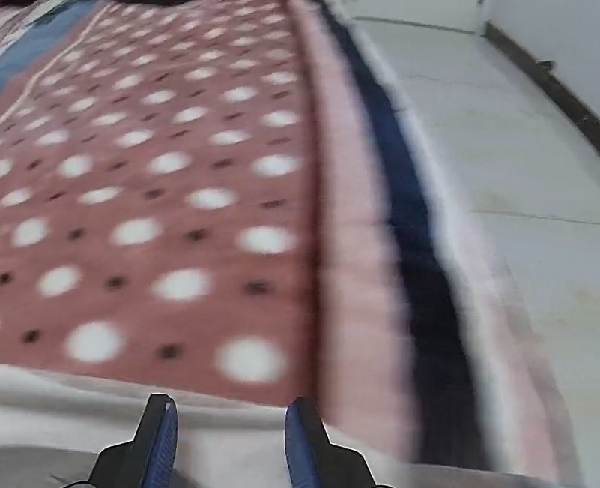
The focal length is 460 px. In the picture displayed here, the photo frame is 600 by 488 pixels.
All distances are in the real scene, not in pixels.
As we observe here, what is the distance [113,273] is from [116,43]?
1.149 feet

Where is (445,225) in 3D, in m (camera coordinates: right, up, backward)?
(0.078, 0.011, -0.239)

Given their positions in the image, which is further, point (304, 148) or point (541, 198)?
point (541, 198)

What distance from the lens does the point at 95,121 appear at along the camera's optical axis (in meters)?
0.294

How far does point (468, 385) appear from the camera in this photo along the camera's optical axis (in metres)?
0.160

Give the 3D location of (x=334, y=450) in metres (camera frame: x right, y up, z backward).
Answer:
(0.008, -0.044, -0.092)

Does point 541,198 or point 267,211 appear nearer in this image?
point 267,211

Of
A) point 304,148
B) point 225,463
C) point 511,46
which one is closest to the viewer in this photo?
point 225,463

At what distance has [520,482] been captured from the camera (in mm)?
129

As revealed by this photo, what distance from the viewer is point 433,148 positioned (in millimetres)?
308

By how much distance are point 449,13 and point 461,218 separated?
243.9 centimetres

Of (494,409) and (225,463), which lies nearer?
(225,463)

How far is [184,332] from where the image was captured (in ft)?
0.533

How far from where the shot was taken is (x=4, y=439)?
0.116 m

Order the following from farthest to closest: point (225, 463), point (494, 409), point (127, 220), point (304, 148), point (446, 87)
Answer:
point (446, 87), point (304, 148), point (127, 220), point (494, 409), point (225, 463)

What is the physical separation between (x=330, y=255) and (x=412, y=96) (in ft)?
4.834

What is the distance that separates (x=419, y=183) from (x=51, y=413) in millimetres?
221

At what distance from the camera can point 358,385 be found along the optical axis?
0.502 ft

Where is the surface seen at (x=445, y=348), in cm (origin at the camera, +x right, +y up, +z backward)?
(5.8, -3.9, -17.2)

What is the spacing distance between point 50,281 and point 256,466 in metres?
0.123

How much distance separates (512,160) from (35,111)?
1.301 meters

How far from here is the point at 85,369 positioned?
0.481 feet

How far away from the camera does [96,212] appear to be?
0.709 feet
